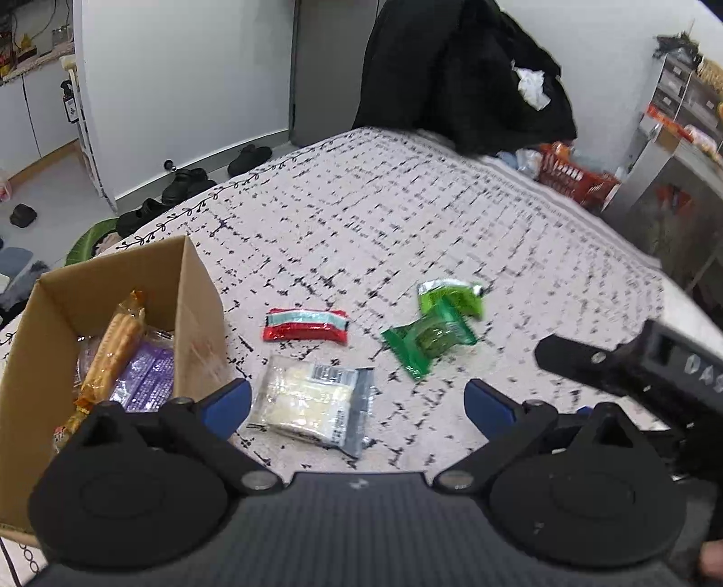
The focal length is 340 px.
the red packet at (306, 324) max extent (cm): 7.3
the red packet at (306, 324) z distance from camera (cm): 28.3
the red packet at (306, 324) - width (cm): 2.7
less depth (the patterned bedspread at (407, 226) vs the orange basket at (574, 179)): patterned bedspread
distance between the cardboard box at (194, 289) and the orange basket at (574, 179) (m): 0.618
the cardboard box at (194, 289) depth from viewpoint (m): 0.201
